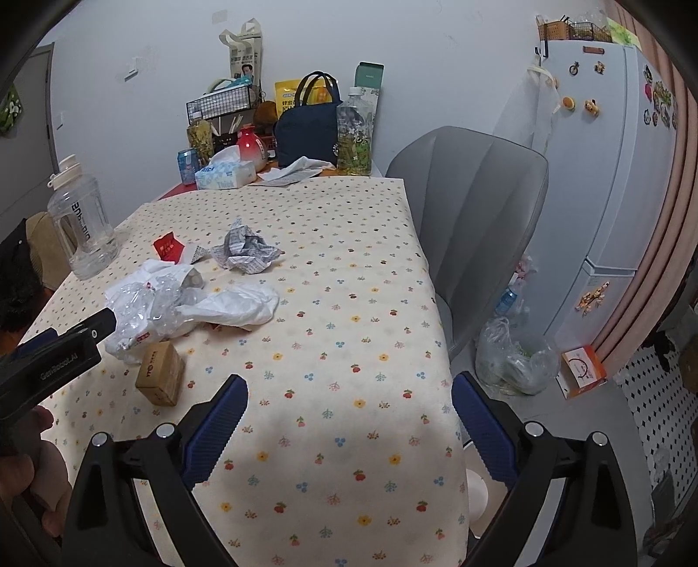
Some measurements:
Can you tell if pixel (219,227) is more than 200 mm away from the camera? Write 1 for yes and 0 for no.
1
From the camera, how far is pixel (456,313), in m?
Depth: 0.64 m.
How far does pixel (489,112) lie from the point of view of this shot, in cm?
Depth: 78 cm.
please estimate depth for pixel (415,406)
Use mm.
About 184 mm from the camera.
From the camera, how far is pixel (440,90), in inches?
Its depth is about 29 in.
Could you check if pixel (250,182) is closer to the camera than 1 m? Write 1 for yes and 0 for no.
1
